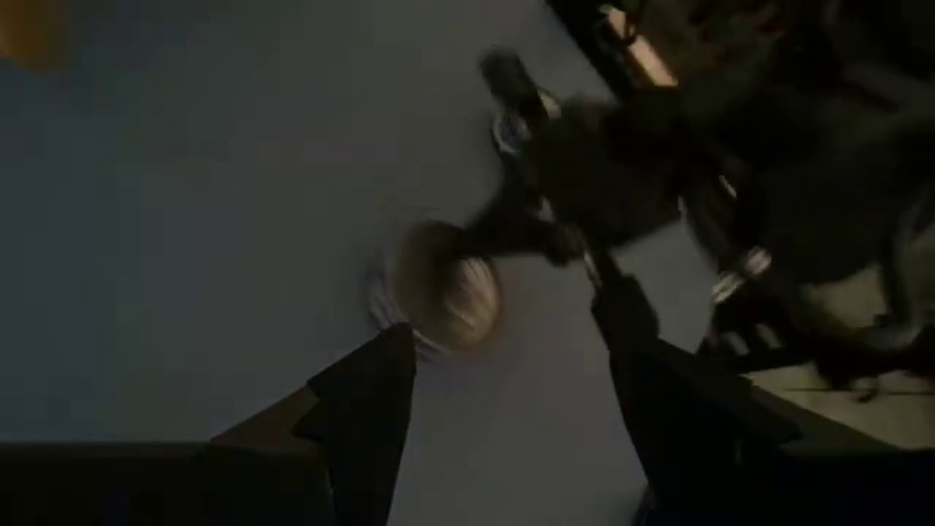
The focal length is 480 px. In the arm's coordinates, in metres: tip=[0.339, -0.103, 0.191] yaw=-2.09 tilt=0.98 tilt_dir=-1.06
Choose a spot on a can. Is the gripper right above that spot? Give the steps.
Can: pixel (439, 285)
Where the gripper would land: (269, 430)
Offset right in the image ≈ 0.075 m
Offset up in the image ≈ 0.087 m
Image right, in the arm's axes = (cos(yaw), sin(yaw)) = (cos(-2.09), sin(-2.09)) = (-0.496, -0.868)
Image up, in the arm's axes = (-sin(yaw), cos(yaw)) = (0.868, -0.496)
Move = offset right · image right + offset up · image up = 0.075 · (-0.496, -0.868) + 0.087 · (0.868, -0.496) = (0.038, -0.108) m
New position = tip + move = (0.339, -0.103) + (0.038, -0.108) = (0.377, -0.211) m
Length of the move = √(0.038² + (-0.108)²) = 0.114 m
Lined up (within 0.02 m)? 0.114 ≥ 0.02, so no
